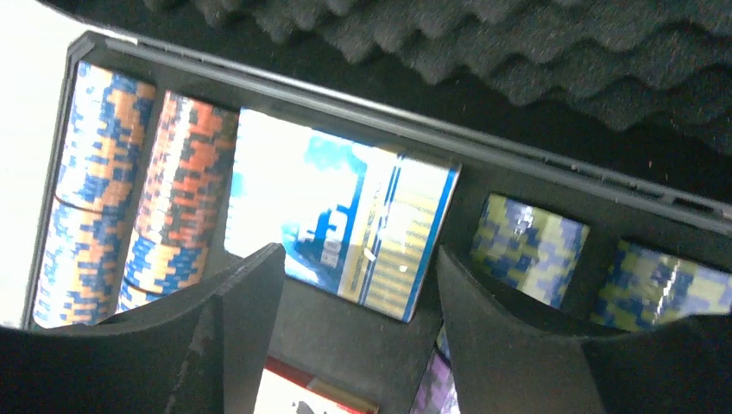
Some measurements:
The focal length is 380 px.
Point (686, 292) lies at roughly one hundred twenty-three millimetres from the camera.
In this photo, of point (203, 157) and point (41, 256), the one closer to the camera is point (203, 157).
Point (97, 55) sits one hundred ninety-one millimetres from the camera.
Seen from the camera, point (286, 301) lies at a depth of one hundred seventy-five millimetres.
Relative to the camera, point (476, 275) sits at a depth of one hundred seven millimetres.
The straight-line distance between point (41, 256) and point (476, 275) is two hundred forty-four millimetres.
